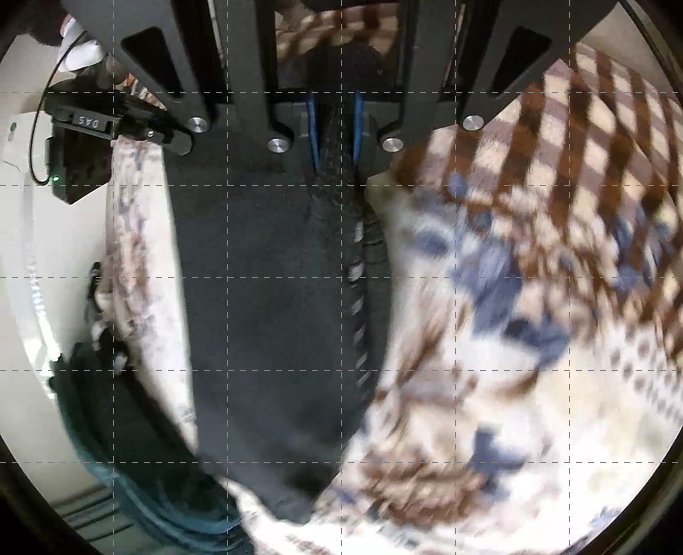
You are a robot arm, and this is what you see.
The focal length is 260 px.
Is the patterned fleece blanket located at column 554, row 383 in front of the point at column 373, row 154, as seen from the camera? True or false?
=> false
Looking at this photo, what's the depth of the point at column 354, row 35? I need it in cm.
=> about 14.3 cm
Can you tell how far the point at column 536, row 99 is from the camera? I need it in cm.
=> about 10.0 cm
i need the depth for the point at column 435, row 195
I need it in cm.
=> about 14.1 cm
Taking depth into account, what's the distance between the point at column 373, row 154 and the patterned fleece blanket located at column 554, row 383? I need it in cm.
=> about 17.4 cm
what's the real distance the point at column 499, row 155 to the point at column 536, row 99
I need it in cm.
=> about 4.8 cm
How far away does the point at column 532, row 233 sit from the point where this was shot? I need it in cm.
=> about 11.7 cm
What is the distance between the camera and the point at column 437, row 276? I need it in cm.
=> about 14.7 cm
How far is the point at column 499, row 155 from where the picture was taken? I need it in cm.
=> about 12.0 cm
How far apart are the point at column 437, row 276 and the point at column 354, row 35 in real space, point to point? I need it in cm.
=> about 18.3 cm
